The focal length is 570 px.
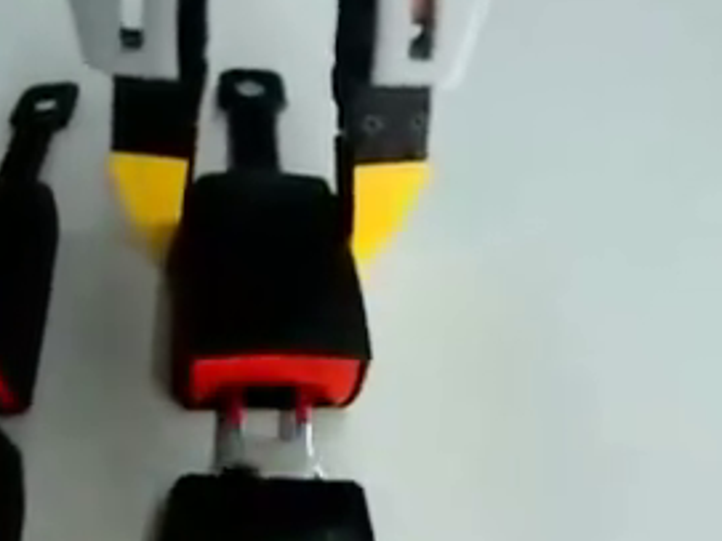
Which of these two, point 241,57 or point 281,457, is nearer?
point 281,457

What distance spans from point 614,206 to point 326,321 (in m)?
0.179

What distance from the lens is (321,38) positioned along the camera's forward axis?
0.285 m

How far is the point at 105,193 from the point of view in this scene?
19.3 centimetres

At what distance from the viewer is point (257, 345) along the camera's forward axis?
0.137 meters

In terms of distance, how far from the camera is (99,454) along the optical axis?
0.137 metres

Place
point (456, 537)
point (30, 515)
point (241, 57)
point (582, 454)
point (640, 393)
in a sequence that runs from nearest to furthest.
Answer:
1. point (30, 515)
2. point (456, 537)
3. point (582, 454)
4. point (640, 393)
5. point (241, 57)

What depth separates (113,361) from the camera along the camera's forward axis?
15.5 cm

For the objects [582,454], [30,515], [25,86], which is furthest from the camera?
[25,86]

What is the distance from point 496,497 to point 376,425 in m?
0.044

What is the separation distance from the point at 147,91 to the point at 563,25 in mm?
357

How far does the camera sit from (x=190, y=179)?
15.6 centimetres

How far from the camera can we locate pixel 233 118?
0.222m

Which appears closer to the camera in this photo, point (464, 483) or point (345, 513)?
point (345, 513)

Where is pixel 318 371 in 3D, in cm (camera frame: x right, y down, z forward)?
(-1.1, 2.6, 14.3)

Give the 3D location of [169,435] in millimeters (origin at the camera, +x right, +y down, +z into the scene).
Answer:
(-53, 46, 146)

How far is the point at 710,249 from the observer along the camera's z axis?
26.1cm

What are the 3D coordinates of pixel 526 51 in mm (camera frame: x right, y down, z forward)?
(109, -139, 331)

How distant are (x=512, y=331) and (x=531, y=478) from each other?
0.053 metres

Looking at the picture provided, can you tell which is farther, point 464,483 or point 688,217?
point 688,217

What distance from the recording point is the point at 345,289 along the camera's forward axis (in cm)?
15.3

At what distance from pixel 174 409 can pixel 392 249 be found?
9.6 cm

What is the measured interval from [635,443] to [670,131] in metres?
0.233
